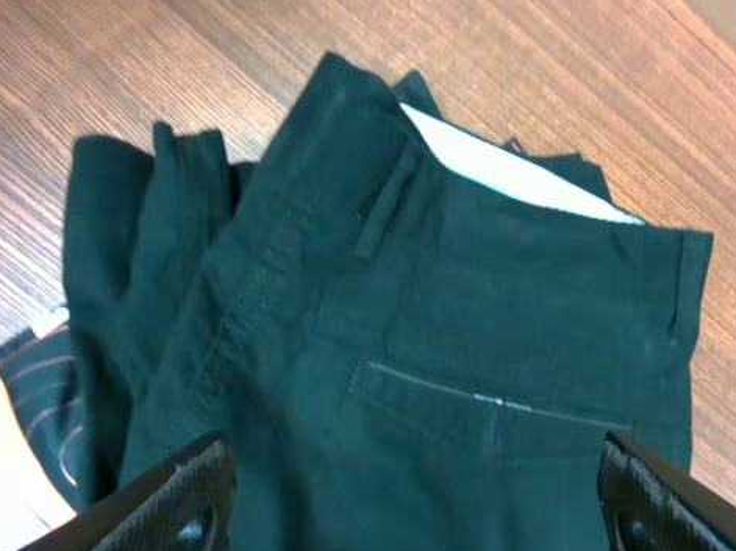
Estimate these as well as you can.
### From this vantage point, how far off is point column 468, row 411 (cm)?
around 26.2cm

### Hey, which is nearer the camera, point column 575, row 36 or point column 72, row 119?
point column 72, row 119

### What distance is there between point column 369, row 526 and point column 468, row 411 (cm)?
around 7.4cm

